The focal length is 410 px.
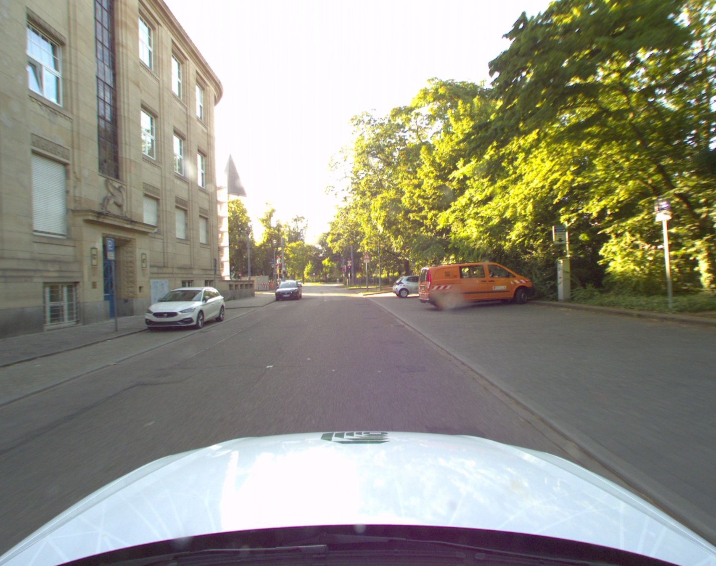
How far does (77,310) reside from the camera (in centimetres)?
1427

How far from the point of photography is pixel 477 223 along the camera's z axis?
2045 cm

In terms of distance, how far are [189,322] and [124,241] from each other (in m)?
6.39

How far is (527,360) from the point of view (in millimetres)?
7086

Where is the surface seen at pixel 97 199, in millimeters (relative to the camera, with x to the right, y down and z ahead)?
(-10221, -3211, 15666)

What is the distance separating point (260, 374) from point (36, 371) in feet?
15.1

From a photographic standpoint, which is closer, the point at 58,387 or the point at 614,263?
the point at 58,387

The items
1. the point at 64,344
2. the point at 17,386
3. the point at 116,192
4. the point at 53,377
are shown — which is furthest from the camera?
the point at 116,192

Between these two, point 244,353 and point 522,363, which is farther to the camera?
point 244,353

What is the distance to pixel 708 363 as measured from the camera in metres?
6.10

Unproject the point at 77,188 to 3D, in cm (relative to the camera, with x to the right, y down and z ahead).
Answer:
(-1020, -338, 1450)

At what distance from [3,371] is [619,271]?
673 inches

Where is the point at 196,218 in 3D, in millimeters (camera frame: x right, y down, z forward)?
(-10094, -3952, 25066)

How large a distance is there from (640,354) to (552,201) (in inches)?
507

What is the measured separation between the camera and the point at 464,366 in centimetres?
702

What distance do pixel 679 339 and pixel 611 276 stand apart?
23.5ft

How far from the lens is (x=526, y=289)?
712 inches

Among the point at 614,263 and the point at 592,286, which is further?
the point at 592,286

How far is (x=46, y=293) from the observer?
1299cm

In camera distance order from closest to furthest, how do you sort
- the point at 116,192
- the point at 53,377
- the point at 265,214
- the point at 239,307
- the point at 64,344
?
1. the point at 53,377
2. the point at 64,344
3. the point at 116,192
4. the point at 239,307
5. the point at 265,214

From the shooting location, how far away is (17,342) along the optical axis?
1067 centimetres

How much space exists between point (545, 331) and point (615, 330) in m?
1.44

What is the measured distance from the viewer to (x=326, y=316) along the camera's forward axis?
54.4 ft
